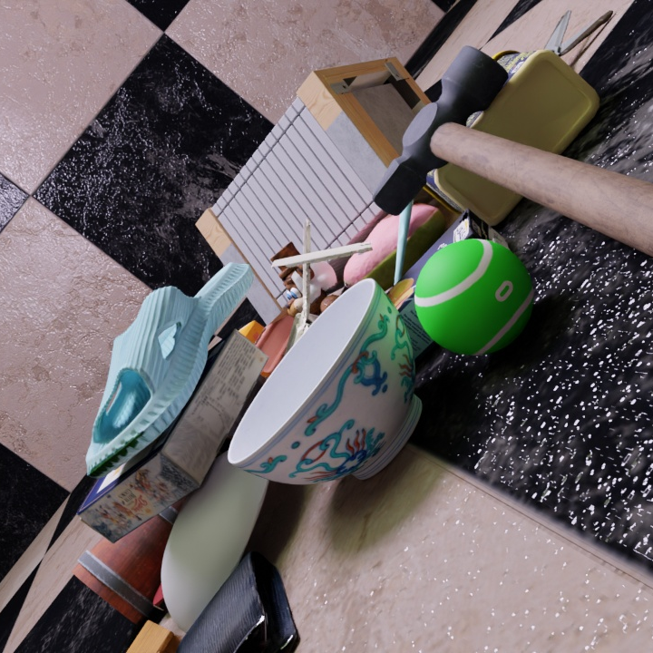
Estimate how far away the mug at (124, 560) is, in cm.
76.9
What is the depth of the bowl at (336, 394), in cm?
52.5
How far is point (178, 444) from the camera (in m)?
0.657
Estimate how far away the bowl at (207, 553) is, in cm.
61.9
